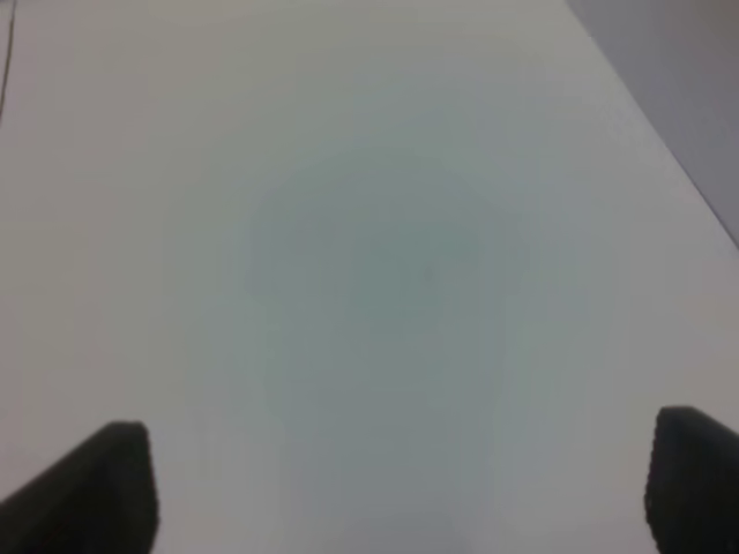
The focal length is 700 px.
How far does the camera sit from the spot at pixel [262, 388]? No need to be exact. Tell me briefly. About 388 millimeters from the camera.
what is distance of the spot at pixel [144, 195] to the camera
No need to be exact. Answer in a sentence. It's about 479 millimeters away.
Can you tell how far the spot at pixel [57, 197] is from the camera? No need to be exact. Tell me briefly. Maybe 476 millimeters.
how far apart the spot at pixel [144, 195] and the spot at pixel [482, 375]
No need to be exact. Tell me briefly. ~256 millimeters
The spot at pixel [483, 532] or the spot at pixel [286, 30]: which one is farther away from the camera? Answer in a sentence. The spot at pixel [286, 30] is farther.
